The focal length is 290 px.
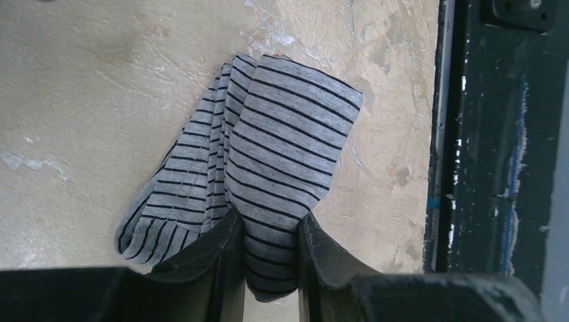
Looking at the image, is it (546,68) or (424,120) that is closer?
(424,120)

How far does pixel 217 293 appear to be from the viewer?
0.239ft

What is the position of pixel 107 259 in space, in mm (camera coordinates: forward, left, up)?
(140, 88, -47)

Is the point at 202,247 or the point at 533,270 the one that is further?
the point at 533,270

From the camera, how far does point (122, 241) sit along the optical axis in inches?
5.42

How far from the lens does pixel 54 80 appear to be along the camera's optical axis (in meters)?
0.126

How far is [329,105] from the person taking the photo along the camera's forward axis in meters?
0.114

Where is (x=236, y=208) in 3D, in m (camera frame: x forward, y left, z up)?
(0.122, 0.022, -0.020)

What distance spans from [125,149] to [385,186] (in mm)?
156

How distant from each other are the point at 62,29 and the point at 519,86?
298 millimetres

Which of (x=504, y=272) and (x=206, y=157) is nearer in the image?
(x=206, y=157)

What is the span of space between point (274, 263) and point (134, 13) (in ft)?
0.429

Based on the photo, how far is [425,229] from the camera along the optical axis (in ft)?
0.696

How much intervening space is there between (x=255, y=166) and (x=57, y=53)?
102 mm

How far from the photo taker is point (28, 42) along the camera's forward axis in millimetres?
122

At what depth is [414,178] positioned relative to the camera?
204 millimetres

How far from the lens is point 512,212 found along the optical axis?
9.19 inches
